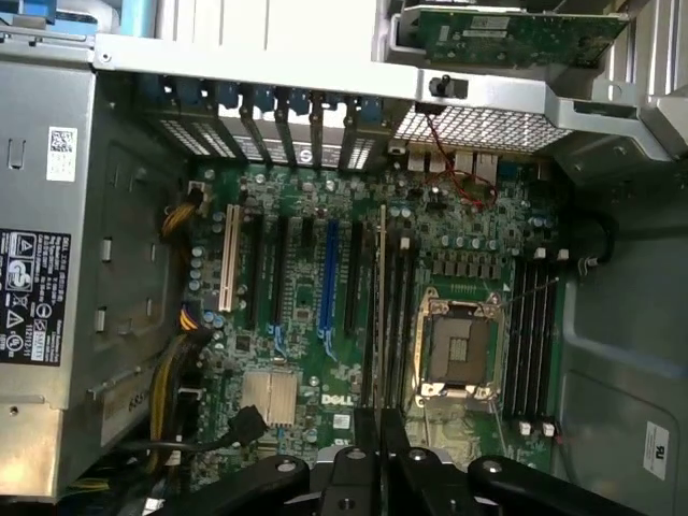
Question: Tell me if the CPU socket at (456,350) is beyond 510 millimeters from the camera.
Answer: No

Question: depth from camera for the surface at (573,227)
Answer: 365 millimeters

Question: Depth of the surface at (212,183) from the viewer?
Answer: 352 millimeters

